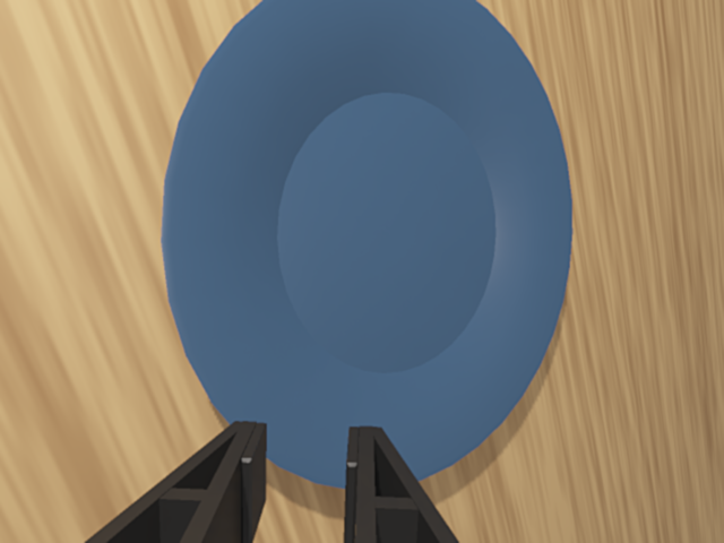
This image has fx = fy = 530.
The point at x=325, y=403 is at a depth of 21 cm.
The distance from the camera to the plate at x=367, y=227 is 22 cm.
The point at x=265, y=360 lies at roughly 19 cm from the camera.
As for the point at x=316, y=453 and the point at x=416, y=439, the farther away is the point at x=416, y=439.
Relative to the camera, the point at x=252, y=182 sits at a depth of 19 cm.
